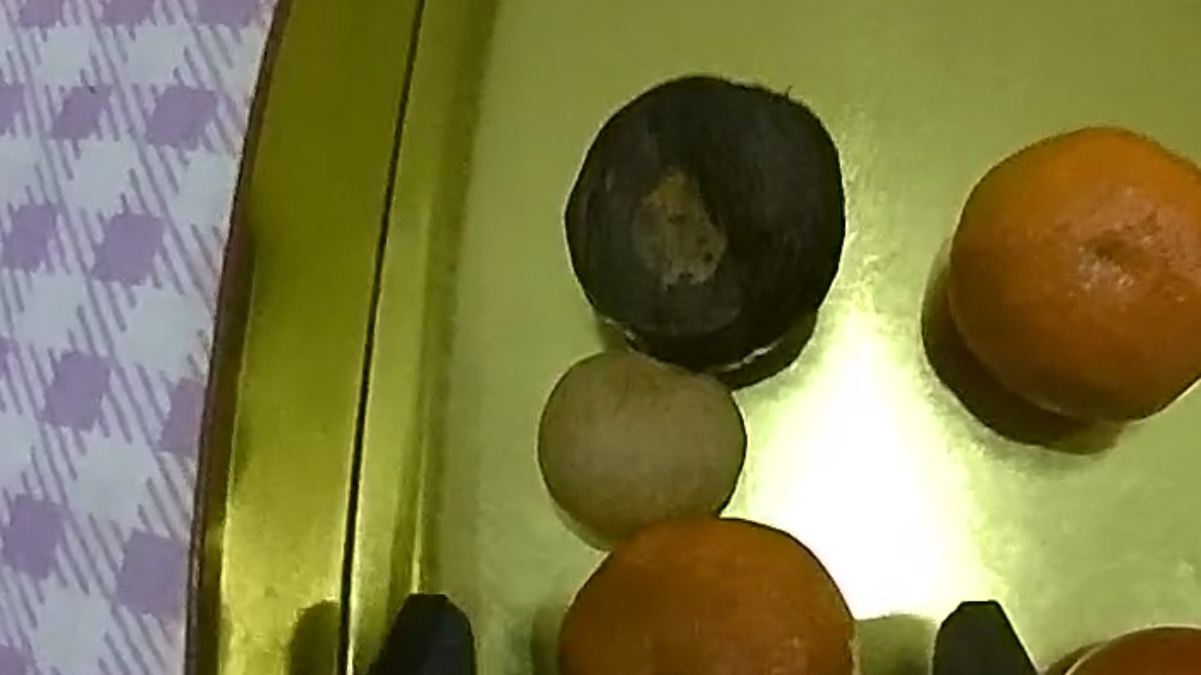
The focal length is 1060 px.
[request] A hand sweeping in sideways from the left side of the frame would come level with which one first, the orange at x=1098, y=291 or the dark wrinkled fruit at x=707, y=206?
[reply] the dark wrinkled fruit
[request] From the camera, which is not to the left of the other, the dark wrinkled fruit at x=707, y=206 or the orange at x=1098, y=291?
[reply] the orange
